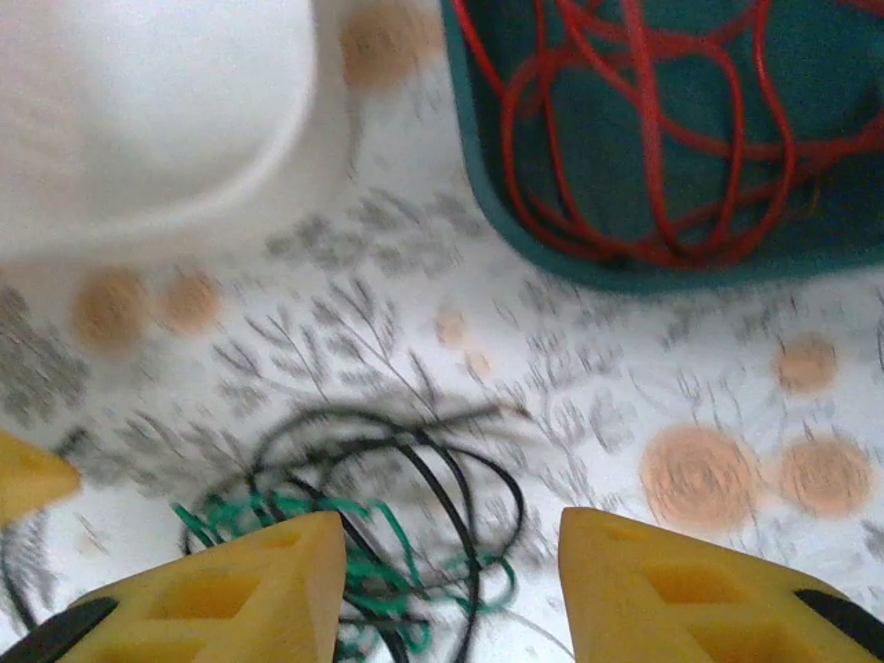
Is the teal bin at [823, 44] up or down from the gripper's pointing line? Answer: up
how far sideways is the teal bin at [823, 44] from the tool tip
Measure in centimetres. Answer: 13.8 right
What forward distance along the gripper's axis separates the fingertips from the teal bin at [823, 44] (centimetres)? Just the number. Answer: 15.1
